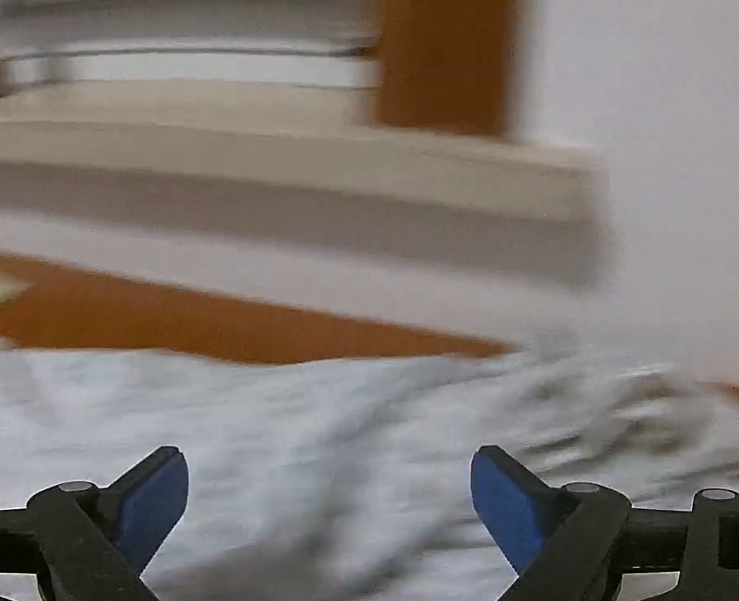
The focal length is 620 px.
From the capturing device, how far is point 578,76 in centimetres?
27.7

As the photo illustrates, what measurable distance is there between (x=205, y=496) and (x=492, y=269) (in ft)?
0.637

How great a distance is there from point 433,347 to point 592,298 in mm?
92

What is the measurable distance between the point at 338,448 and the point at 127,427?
9.0 cm

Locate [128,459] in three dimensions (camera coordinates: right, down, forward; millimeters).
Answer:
(-96, 63, 232)

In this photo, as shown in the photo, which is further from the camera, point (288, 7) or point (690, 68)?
point (288, 7)

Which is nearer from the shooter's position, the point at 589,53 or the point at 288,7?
the point at 589,53

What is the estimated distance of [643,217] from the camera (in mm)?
301

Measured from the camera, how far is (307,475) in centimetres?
23.1

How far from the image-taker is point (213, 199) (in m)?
0.354

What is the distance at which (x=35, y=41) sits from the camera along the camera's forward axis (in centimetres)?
42.1

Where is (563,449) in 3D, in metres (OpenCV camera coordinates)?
(0.082, 0.062, 0.249)

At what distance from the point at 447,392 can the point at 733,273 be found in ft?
0.577

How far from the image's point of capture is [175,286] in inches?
15.07

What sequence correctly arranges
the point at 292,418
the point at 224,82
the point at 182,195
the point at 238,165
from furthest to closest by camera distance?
1. the point at 224,82
2. the point at 182,195
3. the point at 238,165
4. the point at 292,418

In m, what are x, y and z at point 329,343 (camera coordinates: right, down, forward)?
(-0.021, 0.023, 0.337)

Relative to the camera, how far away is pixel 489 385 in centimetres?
28.4

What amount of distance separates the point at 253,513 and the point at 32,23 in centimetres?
42.2

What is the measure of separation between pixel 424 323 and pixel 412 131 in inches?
4.46

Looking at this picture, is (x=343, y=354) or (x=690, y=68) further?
(x=343, y=354)

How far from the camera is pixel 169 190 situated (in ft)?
1.174

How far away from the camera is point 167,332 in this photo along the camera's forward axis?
334 millimetres

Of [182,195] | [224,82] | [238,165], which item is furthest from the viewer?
[224,82]
